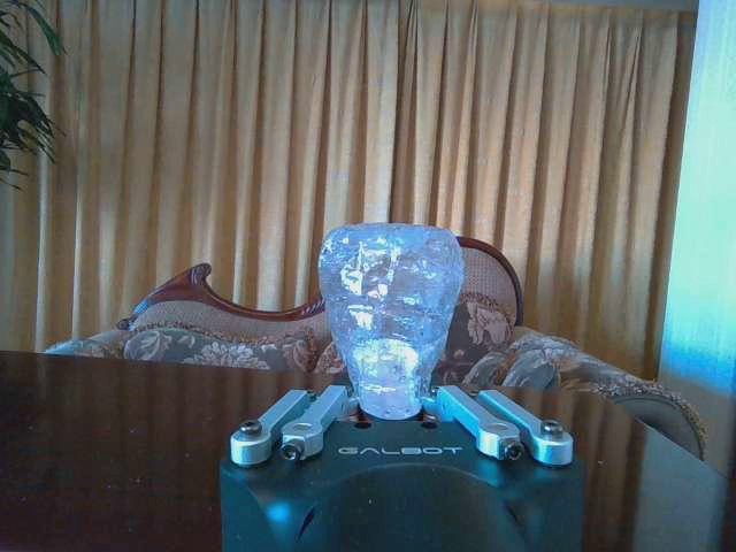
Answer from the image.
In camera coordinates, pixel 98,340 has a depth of 5.5 feet.
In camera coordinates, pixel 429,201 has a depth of 8.0 feet.
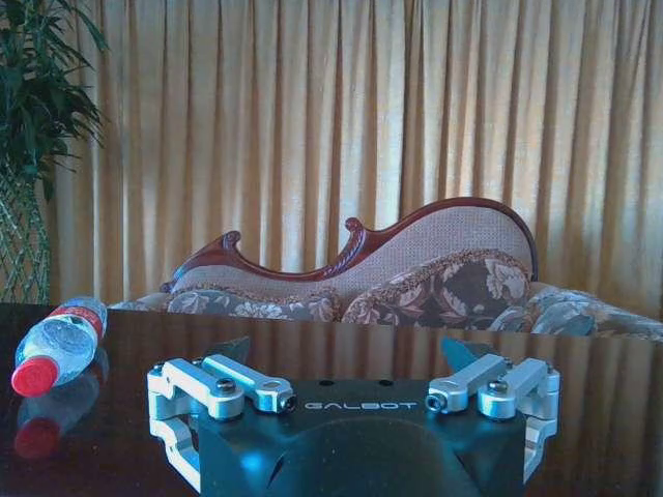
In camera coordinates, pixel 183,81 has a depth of 7.8 feet.
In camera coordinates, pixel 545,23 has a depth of 7.3 feet.
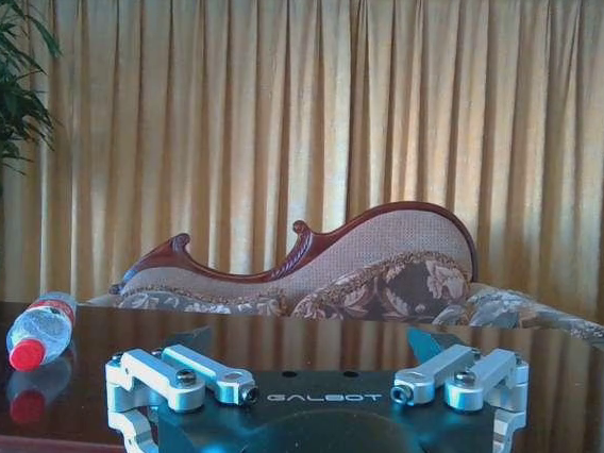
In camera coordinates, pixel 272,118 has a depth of 8.1 feet.
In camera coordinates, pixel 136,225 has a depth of 8.3 feet.
